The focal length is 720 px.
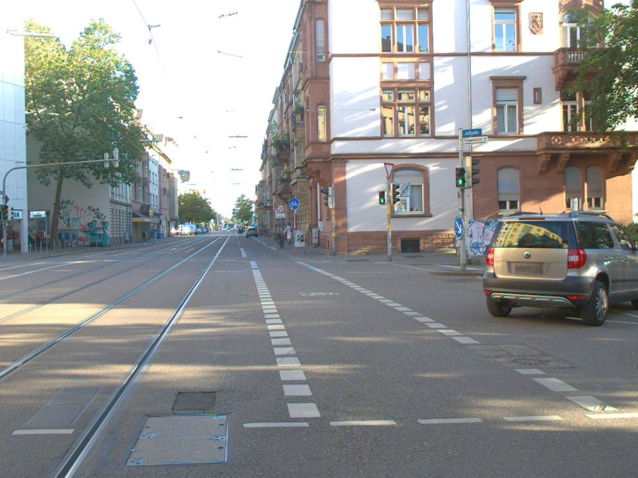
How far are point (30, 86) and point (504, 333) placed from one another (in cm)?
5486

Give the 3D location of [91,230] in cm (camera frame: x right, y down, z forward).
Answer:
(-2229, -82, 6998)

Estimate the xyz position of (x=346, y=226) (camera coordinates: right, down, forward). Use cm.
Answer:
(140, -62, 3654)

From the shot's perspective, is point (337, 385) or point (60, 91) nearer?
point (337, 385)

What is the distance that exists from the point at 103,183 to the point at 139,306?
5199 cm

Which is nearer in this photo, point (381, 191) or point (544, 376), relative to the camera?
point (544, 376)

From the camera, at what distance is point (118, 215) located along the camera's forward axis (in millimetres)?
75838

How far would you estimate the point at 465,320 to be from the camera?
37.7ft

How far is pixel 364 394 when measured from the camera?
670 centimetres

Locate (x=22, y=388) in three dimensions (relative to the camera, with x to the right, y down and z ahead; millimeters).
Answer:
(-2909, 1404, 7006)

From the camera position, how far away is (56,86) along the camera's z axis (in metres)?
59.6

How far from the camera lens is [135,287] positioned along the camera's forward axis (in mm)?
19179

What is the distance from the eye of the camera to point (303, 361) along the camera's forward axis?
26.4 ft

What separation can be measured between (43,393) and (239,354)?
2.49 m

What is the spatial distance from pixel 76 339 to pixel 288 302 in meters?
4.77

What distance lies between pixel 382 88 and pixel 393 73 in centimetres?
90

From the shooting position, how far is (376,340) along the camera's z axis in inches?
371

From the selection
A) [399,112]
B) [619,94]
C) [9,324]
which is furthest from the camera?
[399,112]

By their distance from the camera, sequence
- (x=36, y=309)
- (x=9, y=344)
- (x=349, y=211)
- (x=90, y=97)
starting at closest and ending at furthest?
(x=9, y=344) < (x=36, y=309) < (x=349, y=211) < (x=90, y=97)

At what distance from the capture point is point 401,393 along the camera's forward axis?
6.63 m

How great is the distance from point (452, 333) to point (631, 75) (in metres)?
24.0

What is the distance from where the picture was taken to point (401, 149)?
37.0m

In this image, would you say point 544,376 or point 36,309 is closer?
point 544,376
